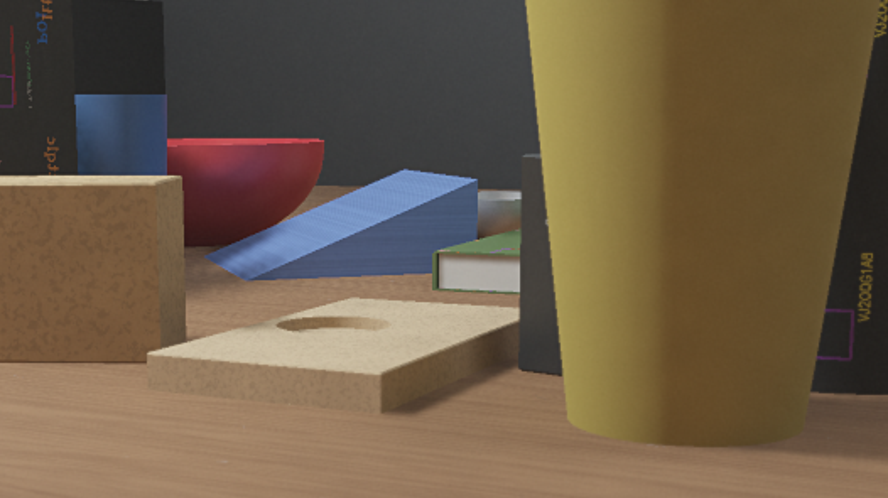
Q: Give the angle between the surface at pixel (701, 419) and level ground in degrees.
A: 83
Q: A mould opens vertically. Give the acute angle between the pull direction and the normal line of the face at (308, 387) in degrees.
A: 90
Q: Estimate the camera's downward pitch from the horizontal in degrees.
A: 6
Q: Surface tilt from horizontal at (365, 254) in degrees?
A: 90
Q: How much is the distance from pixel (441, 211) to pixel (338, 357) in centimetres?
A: 29.9
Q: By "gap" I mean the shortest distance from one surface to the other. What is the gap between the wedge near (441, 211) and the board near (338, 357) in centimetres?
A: 15.2
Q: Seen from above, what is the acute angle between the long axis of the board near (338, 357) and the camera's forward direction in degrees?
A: 23
